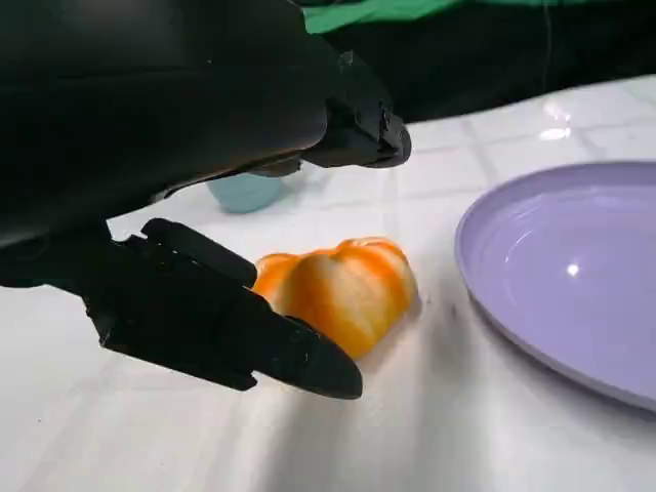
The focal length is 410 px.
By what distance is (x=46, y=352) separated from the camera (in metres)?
0.280

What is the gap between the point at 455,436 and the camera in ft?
0.586

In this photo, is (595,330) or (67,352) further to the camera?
(67,352)

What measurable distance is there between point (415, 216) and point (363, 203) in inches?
2.19

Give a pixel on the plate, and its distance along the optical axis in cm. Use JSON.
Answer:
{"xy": [559, 267], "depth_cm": 24.3}

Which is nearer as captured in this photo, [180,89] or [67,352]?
[180,89]

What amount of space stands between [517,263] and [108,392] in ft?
0.862

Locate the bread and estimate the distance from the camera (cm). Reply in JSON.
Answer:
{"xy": [343, 292], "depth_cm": 20.7}

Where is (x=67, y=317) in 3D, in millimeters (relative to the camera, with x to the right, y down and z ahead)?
(-207, 54, 310)

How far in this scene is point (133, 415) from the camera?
0.727 feet

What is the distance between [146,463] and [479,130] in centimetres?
43.5

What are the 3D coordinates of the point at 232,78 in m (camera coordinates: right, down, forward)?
(-0.018, -0.030, 0.071)

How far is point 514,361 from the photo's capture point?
20.4 cm

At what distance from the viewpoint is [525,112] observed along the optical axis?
0.472m

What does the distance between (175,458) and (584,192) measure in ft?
1.001

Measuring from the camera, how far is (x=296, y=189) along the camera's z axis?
42.0cm

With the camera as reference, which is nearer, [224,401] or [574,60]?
[224,401]

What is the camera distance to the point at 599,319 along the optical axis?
206mm

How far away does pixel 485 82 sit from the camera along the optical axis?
2.130ft
